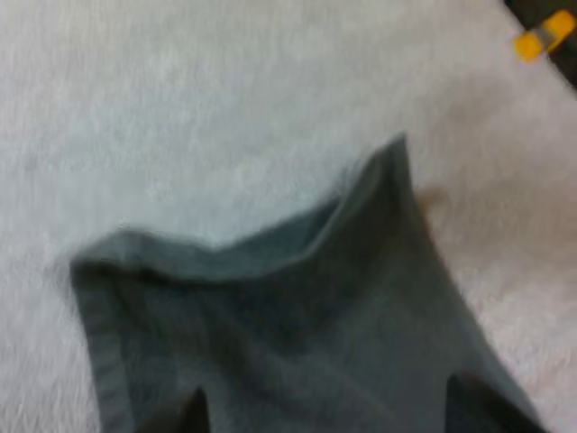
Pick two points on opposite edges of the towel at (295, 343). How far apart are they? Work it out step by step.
True size: about 24.5 cm
Opposite edges: (99, 408), (457, 290)
Apparent size = sqrt((457 - 99)^2 + (408 - 290)^2) = 377 px
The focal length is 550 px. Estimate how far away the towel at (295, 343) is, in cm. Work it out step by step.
Distance from the camera = focal length * true size / apparent size = 550 * 24.5 / 377 = 35.7 cm
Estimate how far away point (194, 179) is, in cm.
34.6
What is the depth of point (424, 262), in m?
0.393
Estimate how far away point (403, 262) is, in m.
0.387
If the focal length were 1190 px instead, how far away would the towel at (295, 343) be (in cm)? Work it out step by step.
Distance from the camera = focal length * true size / apparent size = 1190 * 24.5 / 377 = 77.3 cm
